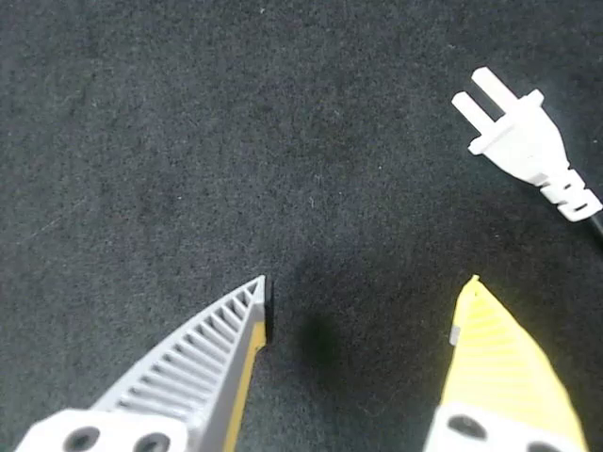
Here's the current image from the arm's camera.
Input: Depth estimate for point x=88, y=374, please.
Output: about 14.3 centimetres
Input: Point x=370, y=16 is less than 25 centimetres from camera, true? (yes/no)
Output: yes
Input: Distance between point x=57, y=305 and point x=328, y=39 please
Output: about 13.2 centimetres
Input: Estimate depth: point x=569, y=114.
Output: about 13.9 centimetres
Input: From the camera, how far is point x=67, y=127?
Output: about 15.7 centimetres
